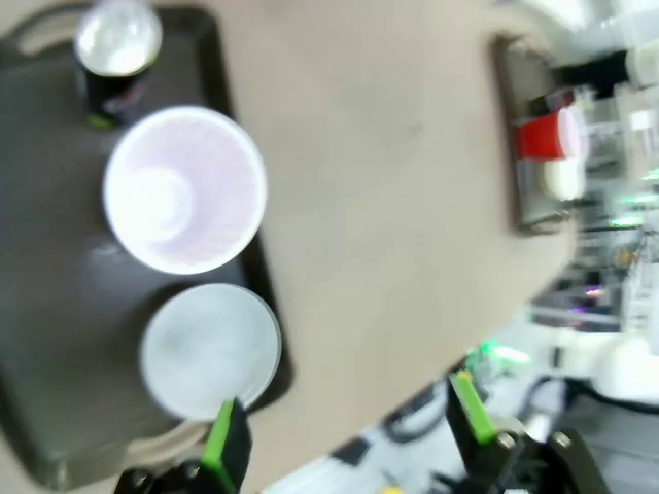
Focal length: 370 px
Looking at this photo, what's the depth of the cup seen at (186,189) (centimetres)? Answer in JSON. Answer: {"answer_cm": 29.4}
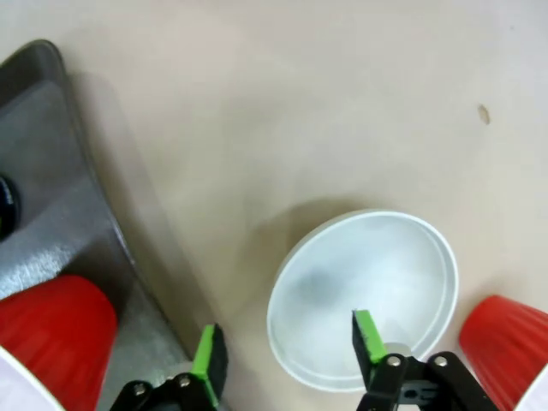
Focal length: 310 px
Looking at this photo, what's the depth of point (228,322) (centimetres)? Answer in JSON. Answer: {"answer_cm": 19.0}
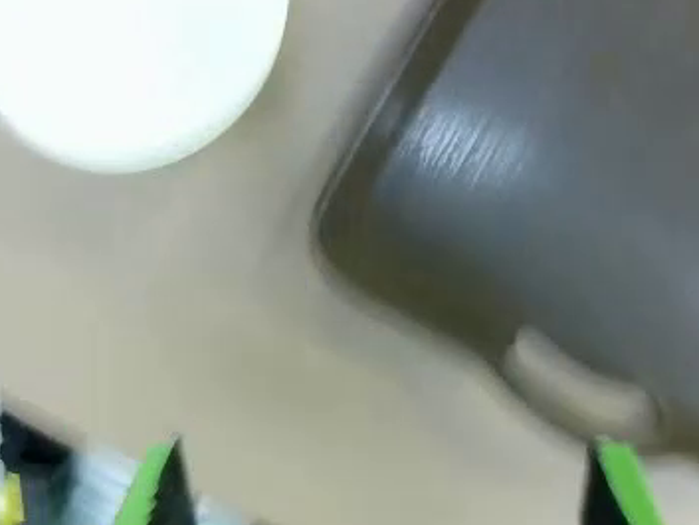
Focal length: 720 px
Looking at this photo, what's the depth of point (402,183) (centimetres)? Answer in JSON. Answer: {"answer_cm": 28.8}
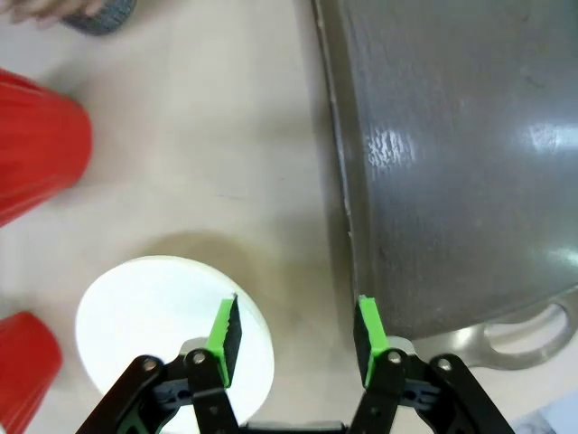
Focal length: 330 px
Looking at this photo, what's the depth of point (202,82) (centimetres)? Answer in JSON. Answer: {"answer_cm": 17.4}
